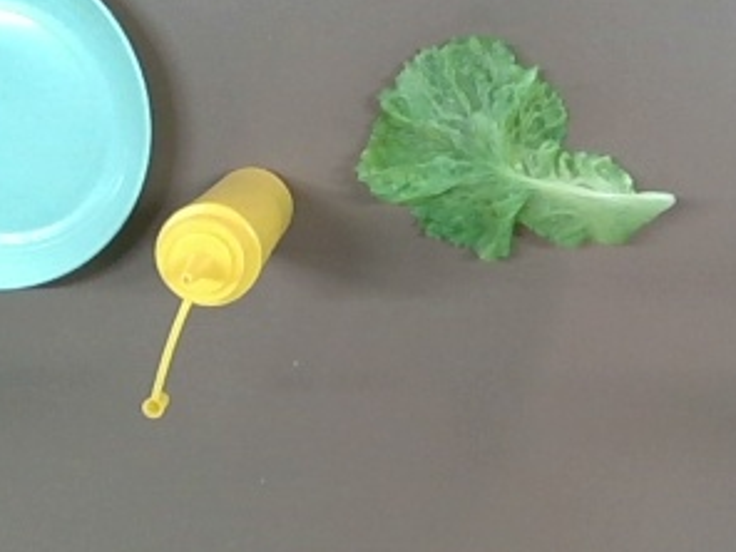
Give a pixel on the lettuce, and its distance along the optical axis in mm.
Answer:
(493, 152), 536 mm

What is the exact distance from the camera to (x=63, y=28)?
55.2cm

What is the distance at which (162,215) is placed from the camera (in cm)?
58.3

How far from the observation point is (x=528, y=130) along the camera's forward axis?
54.2 centimetres

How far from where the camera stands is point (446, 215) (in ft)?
1.831

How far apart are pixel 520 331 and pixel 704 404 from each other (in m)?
0.124

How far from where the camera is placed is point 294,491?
62.2 centimetres

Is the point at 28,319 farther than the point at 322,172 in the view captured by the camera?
Yes

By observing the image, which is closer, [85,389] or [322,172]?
[322,172]

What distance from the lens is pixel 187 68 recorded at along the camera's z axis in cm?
56.1

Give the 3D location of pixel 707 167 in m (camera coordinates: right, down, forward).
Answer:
(0.198, -0.063, 0.548)

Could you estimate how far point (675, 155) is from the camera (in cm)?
54.7

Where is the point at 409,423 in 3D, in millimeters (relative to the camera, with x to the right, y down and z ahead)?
(26, 92, 603)

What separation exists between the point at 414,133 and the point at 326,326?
0.435ft

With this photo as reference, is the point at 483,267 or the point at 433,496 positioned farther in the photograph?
the point at 433,496

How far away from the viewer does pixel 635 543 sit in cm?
61.0

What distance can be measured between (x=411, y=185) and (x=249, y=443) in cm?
19.9

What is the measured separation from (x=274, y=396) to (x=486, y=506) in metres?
0.151
